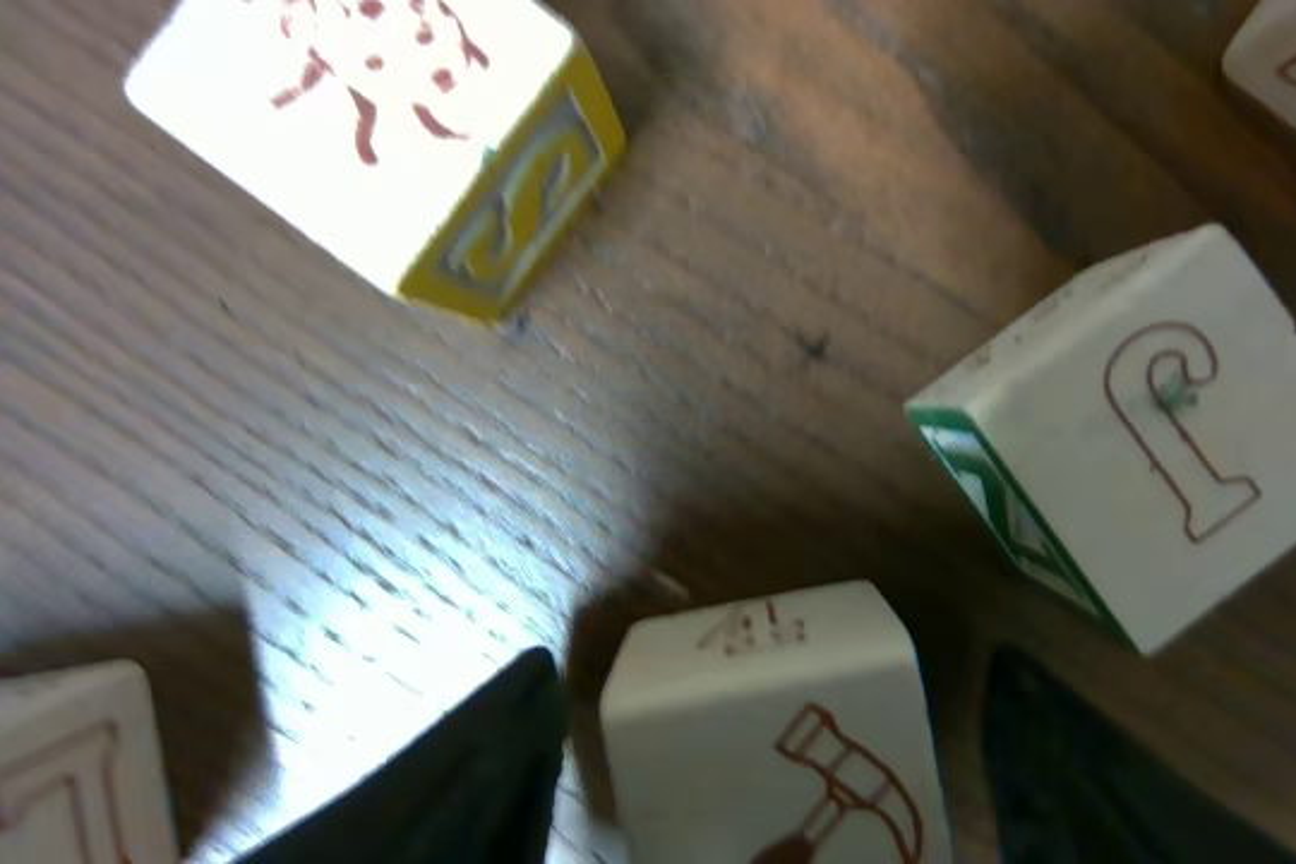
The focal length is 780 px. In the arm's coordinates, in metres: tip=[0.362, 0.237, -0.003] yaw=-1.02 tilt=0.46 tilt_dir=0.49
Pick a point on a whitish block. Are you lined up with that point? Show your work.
Whitish block: at (762, 699)
Going straight down, the gripper lands at: (756, 714)
Error right in the picture ≈ -0.001 m
Error up in the picture ≈ 0.009 m
Picture right, in the arm's axes = (cos(yaw), sin(yaw)) = (cos(-1.02), sin(-1.02)) = (0.523, -0.852)
Picture up, in the arm's axes = (-sin(yaw), cos(yaw)) = (0.852, 0.523)
Move = error right · picture right + error up · picture up = -0.001 · (0.523, -0.852) + 0.009 · (0.852, 0.523) = (0.007, 0.006) m
Target = tip + move = (0.362, 0.237) + (0.007, 0.006) = (0.369, 0.243) m
Distance to move = √(0.007² + 0.006²) = 0.009 m
Lined up (within 0.02 m)? 0.009 < 0.02, so yes
